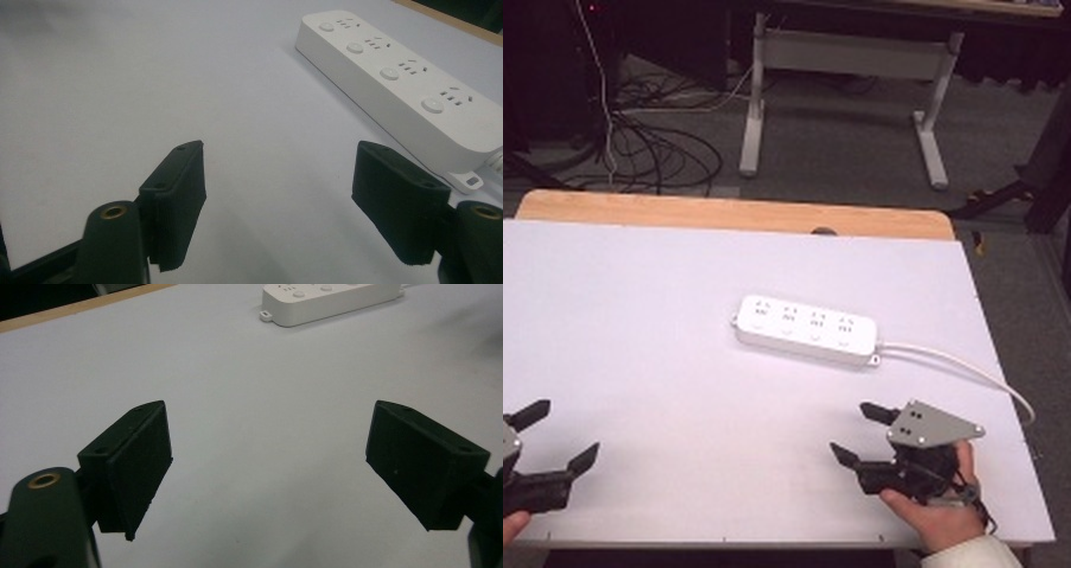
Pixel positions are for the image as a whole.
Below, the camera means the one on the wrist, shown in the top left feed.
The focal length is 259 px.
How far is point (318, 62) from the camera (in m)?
0.255
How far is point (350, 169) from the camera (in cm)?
18.3
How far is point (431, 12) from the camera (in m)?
0.409
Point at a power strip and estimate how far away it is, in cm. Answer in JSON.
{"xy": [402, 83], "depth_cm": 20.2}
